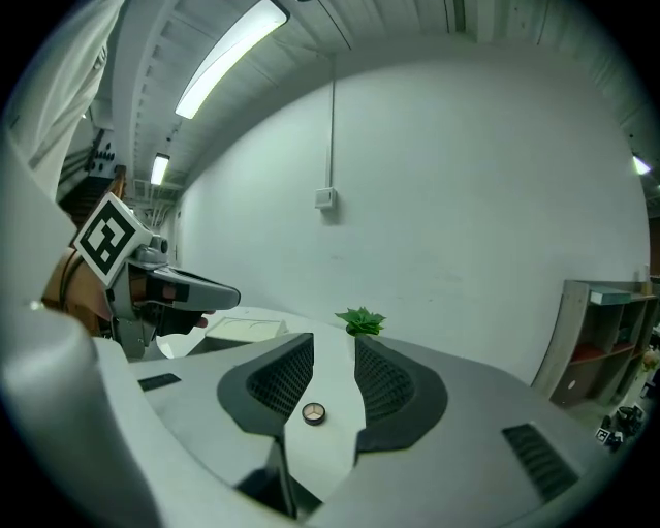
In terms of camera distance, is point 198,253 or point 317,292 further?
point 198,253

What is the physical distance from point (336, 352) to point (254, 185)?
1.10 metres

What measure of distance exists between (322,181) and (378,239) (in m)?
0.38

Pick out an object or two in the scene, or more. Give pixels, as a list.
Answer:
- compact (313, 412)

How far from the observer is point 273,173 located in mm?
845

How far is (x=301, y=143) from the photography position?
731 millimetres

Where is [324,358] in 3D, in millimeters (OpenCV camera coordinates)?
(-18, 314, 478)

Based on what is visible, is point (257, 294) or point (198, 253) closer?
point (257, 294)

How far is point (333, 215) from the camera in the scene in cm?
67.1

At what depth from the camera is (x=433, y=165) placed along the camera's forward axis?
453mm

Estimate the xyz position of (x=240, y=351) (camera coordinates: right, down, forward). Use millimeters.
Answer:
(-46, 45, 68)

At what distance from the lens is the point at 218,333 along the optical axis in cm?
44.1

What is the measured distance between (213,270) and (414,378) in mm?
1805

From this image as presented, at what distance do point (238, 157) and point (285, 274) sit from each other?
1.13m

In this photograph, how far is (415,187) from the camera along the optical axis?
19.52 inches

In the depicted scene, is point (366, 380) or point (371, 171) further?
point (371, 171)

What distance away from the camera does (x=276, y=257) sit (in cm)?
87.0

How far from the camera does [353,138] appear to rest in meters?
0.59
